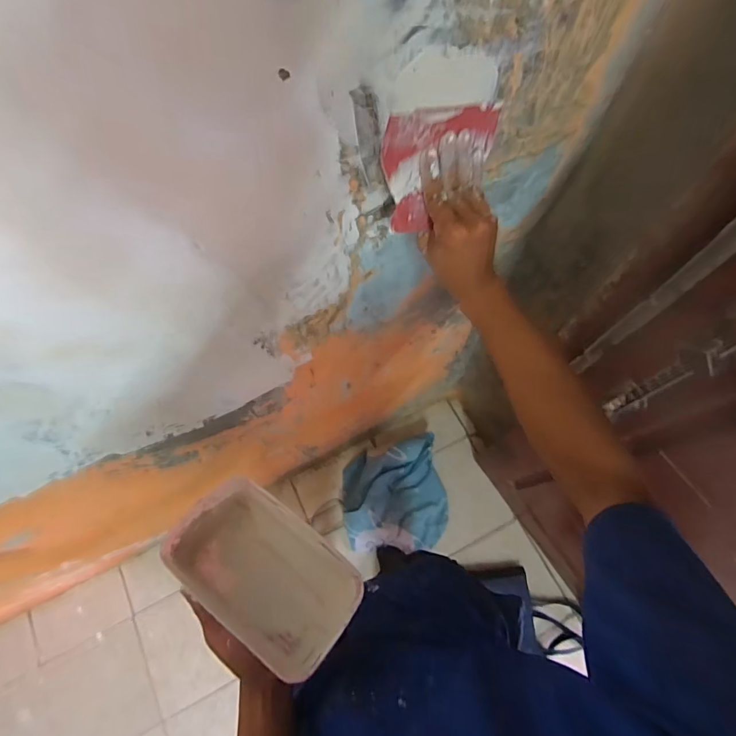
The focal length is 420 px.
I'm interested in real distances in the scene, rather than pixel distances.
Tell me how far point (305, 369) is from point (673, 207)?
0.543 m

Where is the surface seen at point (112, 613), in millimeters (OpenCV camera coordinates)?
(-778, 745, 1267)

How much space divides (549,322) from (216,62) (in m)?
0.678

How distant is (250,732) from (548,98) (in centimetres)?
68.0

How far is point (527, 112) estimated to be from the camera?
414mm

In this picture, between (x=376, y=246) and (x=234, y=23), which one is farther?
(x=376, y=246)

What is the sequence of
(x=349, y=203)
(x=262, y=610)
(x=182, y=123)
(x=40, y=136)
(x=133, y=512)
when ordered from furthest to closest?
(x=133, y=512) > (x=262, y=610) > (x=349, y=203) > (x=182, y=123) > (x=40, y=136)

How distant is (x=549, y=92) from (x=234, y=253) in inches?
13.37

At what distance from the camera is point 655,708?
0.821ft

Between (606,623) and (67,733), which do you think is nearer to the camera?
(606,623)

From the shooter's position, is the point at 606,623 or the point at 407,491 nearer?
the point at 606,623

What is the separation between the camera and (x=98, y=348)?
396 mm

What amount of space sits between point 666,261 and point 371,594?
563 millimetres

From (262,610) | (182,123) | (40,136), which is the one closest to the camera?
(40,136)

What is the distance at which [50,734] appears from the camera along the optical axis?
122.0cm

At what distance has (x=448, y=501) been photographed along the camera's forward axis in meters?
1.372

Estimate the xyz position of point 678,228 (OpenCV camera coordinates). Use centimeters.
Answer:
(35.8, -16.0, 48.0)

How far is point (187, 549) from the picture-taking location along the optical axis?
458 mm

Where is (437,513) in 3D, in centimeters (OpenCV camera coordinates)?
(22.6, 47.4, 135.2)

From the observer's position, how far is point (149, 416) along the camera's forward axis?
22.95 inches

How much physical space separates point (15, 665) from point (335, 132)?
1747mm

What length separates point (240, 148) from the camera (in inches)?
11.78

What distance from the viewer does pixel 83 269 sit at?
0.314 metres
